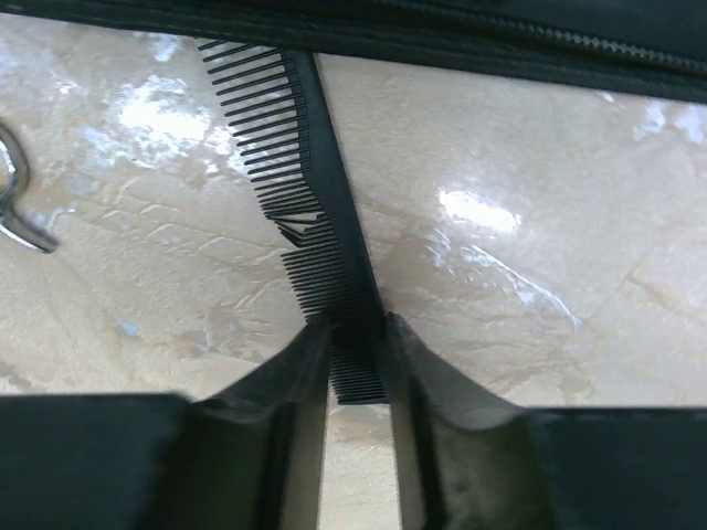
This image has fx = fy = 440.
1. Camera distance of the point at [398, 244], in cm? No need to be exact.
14 centimeters
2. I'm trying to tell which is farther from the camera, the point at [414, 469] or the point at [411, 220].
the point at [411, 220]
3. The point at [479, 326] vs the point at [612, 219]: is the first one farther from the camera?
yes
